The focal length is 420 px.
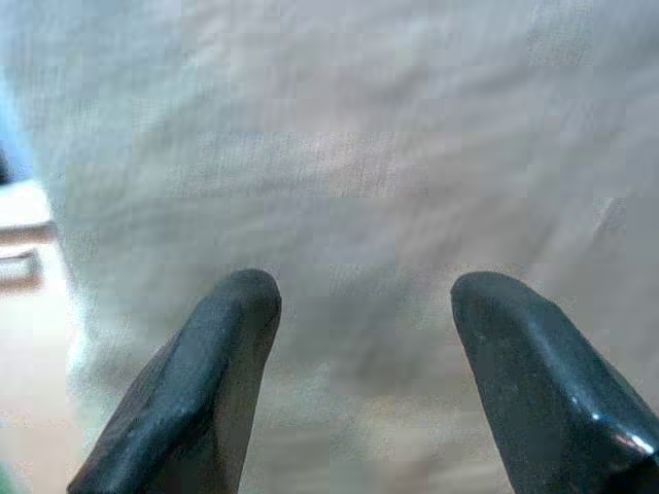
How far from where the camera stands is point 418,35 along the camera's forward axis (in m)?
0.137

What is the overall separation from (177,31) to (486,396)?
0.462 feet

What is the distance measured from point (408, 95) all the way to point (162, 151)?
0.089 meters

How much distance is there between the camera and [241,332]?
0.229ft

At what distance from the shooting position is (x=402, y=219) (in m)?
0.159

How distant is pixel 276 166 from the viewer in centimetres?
15.0

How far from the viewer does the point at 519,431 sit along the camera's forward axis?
7.1cm

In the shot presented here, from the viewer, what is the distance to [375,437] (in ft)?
0.654

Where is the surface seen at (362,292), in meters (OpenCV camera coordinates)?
(0.012, 0.018, 0.168)

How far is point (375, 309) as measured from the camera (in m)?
0.171

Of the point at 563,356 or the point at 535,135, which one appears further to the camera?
the point at 535,135

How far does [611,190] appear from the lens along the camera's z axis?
0.544 feet

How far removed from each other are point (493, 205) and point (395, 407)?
3.92 inches

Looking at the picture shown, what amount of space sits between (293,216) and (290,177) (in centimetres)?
1.5

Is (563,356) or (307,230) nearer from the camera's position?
(563,356)

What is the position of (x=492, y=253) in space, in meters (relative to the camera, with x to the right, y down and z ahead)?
(0.065, 0.003, 0.169)

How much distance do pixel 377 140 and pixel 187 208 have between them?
0.074m

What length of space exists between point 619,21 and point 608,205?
67 mm

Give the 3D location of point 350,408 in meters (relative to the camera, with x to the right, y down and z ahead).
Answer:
(0.008, 0.074, 0.191)

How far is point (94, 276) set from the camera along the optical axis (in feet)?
0.577

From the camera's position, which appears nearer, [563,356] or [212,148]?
[563,356]
